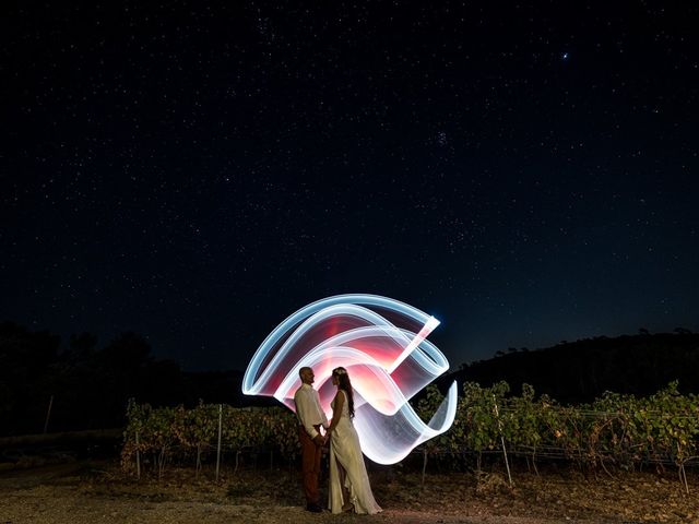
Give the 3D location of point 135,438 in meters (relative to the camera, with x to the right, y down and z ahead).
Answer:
(-4.53, 3.75, 12.50)

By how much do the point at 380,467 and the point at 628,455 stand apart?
4653mm

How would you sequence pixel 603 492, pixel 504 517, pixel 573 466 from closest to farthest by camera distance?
pixel 504 517
pixel 603 492
pixel 573 466

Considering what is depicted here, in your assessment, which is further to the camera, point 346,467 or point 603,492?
point 603,492

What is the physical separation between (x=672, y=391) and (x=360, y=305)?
592 cm

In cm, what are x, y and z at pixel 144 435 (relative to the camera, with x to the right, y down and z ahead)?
(-437, 370, 1257)

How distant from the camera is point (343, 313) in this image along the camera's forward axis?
1055 centimetres

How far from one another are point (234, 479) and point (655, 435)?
25.7ft

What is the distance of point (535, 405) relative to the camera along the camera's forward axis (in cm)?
1122

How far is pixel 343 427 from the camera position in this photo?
25.6ft

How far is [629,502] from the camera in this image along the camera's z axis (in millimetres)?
8453

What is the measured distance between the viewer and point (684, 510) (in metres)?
8.00

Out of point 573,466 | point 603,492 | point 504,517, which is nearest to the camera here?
point 504,517

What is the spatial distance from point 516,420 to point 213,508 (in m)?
5.69

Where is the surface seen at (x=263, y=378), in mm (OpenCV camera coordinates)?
(-1463, 1985, 10047)

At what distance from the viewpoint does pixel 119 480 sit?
1141 centimetres

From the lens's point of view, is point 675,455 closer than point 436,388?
Yes

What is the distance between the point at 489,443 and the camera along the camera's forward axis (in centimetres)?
1090

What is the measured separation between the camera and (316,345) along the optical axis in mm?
10422

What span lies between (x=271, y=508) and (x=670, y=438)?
6.94 m

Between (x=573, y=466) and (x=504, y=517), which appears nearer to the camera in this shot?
(x=504, y=517)

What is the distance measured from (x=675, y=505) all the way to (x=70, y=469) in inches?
537

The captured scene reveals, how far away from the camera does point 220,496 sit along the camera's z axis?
9.61 metres
